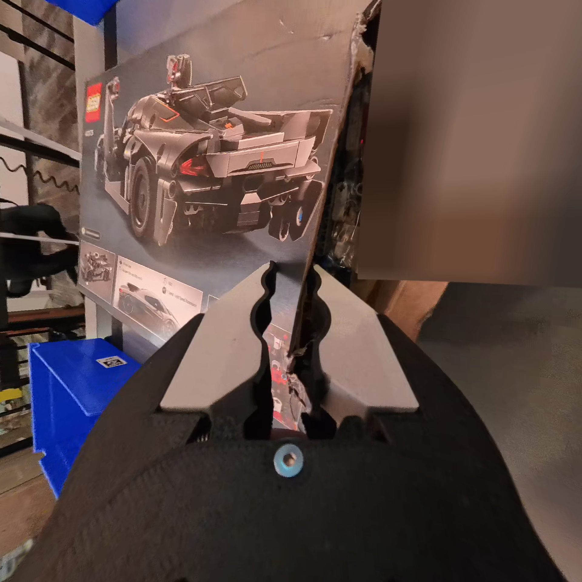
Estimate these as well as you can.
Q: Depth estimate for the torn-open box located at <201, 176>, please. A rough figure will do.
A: 181 mm
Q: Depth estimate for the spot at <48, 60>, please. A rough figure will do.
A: 2631 mm
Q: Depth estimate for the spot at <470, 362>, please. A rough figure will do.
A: 158 mm
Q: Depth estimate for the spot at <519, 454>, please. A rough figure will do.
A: 147 mm
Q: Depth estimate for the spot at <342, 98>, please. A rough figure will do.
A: 121 mm
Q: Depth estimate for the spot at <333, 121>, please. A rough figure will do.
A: 125 mm
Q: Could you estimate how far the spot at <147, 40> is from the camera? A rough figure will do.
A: 341 mm
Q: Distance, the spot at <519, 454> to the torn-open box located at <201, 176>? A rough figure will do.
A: 276 mm
